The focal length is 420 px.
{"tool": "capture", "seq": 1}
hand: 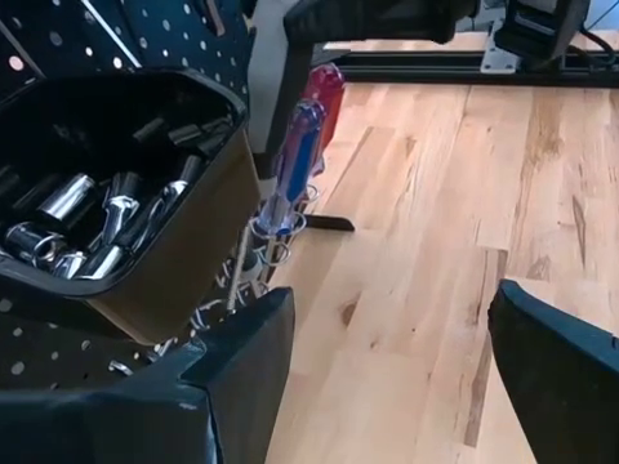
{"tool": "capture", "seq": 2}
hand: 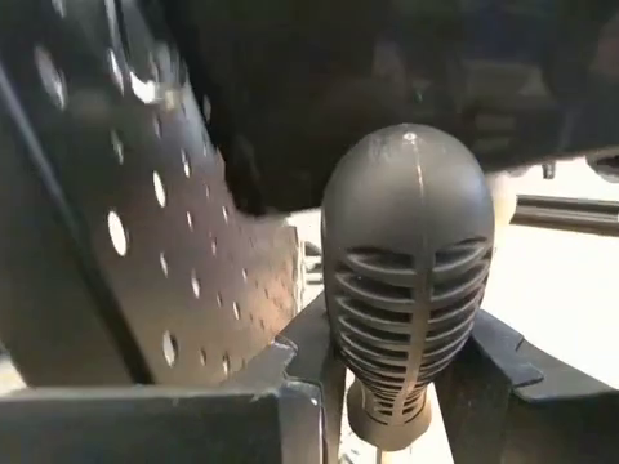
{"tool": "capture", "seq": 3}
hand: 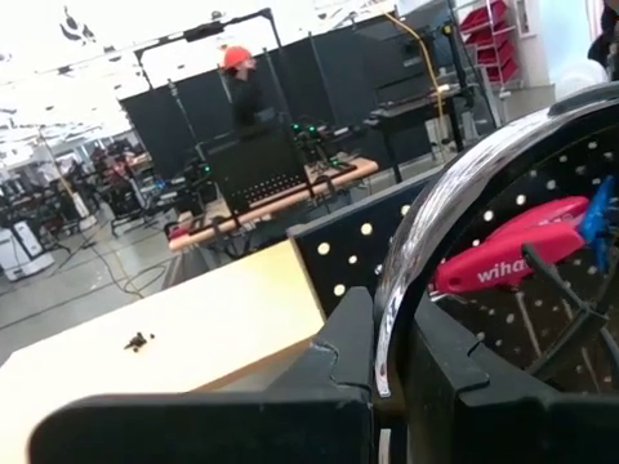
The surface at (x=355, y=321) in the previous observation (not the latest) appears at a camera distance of 0.068 meters.
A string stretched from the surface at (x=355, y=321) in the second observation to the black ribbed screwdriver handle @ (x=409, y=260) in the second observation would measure 0.015 meters.
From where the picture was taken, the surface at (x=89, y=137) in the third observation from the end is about 0.212 meters away.
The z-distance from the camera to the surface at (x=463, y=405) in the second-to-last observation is 0.074 meters.
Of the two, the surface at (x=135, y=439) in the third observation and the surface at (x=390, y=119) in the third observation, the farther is the surface at (x=390, y=119) in the third observation.
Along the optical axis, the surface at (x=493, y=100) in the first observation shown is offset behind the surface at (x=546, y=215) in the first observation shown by 0.164 meters.
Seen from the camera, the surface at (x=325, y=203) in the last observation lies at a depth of 2.498 meters.
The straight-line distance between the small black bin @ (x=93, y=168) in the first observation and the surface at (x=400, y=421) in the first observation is 0.280 meters.
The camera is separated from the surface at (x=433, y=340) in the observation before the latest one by 0.067 meters.
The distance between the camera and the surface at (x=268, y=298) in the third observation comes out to 1.259 meters.
